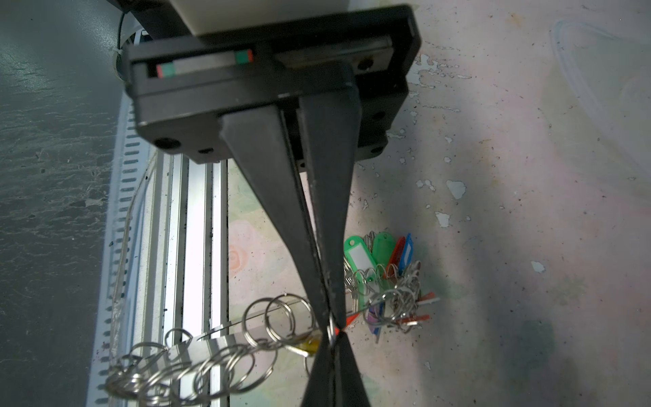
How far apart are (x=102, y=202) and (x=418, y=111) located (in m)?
0.376

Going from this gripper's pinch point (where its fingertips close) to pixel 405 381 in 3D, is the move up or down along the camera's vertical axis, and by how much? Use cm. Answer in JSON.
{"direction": "down", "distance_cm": 9.0}

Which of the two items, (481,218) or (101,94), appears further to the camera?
(101,94)

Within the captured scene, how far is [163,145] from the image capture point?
0.258 ft

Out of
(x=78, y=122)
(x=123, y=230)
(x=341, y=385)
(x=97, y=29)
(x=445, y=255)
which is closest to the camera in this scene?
(x=341, y=385)

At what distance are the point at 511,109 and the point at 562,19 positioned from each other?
0.472 feet

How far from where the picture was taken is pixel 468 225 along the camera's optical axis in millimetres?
232

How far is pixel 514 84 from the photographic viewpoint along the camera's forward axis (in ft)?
0.876

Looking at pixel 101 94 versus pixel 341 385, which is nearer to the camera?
pixel 341 385

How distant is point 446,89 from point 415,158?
3.72 inches

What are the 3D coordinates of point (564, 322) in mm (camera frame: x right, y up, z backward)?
(211, -93, -208)

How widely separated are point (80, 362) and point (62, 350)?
0.074 ft

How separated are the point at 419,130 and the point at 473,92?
8.0 centimetres

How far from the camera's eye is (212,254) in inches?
9.72

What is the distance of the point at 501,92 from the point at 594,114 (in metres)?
0.097

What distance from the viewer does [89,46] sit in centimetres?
31.8

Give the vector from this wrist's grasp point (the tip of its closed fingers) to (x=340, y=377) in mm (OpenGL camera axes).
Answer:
(4, 3, 24)

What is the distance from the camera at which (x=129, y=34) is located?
0.317 meters

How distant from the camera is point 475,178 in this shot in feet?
0.798

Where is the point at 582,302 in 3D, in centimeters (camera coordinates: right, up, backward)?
(23.1, -7.7, -21.1)

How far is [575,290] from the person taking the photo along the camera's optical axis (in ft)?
0.700

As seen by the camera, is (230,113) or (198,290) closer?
(230,113)

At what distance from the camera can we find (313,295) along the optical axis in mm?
82

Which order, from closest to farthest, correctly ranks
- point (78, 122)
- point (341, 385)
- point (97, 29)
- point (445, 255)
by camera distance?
point (341, 385) → point (445, 255) → point (78, 122) → point (97, 29)

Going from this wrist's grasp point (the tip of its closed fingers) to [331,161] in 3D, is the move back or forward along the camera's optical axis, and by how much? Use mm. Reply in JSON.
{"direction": "back", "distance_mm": 19}

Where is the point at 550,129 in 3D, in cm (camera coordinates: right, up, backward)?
(24.0, 8.6, -25.2)

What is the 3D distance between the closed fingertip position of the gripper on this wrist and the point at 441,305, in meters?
0.164
